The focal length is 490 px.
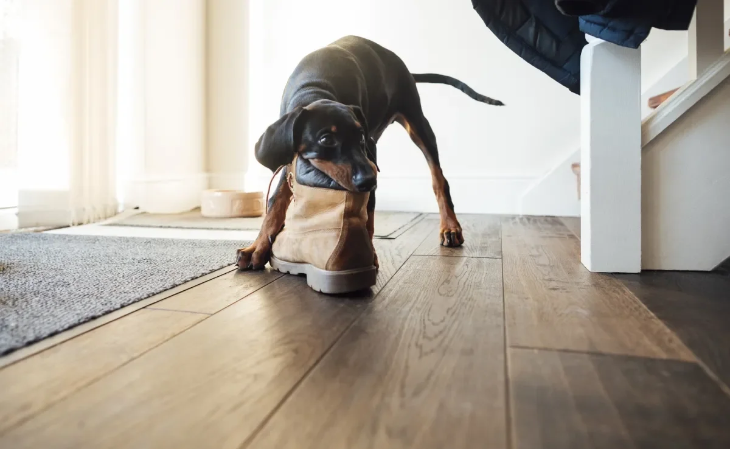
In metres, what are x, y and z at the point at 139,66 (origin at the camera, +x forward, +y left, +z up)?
(2.55, 1.17, 0.82)

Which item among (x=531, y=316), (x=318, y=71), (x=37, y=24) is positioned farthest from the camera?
(x=37, y=24)

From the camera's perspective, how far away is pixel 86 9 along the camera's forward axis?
2137 mm

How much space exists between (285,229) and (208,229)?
3.39ft

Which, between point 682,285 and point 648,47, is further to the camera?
point 648,47

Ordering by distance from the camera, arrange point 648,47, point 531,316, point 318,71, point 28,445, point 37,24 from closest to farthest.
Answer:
1. point 28,445
2. point 531,316
3. point 318,71
4. point 37,24
5. point 648,47

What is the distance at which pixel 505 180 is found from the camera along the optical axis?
8.73 ft

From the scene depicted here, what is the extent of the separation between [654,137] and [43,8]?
222cm

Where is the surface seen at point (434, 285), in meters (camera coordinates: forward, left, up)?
(1.01, -0.14, -0.12)

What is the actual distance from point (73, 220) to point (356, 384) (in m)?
1.99

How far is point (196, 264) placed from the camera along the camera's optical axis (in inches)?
47.8

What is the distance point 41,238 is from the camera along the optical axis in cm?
162

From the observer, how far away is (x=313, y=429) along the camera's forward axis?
1.43 ft

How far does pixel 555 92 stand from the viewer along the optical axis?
2.57 meters

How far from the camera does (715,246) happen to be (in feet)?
3.62

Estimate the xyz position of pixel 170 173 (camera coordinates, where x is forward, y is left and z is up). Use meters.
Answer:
(2.77, 1.10, 0.29)

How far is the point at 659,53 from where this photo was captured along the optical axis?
2.35 metres

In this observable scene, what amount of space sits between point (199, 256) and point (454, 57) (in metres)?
1.94

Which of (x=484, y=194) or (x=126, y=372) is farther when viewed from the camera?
(x=484, y=194)

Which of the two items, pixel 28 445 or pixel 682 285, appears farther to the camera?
pixel 682 285

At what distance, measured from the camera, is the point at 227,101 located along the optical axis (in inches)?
122

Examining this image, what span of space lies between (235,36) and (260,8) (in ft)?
0.77

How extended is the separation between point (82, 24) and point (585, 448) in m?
2.46
